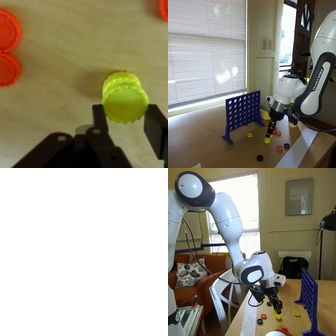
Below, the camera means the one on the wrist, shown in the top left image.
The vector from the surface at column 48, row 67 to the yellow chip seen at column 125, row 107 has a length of 0.073 metres.
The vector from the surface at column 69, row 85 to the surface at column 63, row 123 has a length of 0.045 metres.
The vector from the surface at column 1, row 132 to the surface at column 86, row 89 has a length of 0.100 metres.
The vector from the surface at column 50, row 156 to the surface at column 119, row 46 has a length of 0.109 metres.
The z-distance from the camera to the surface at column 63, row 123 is 0.230 metres.
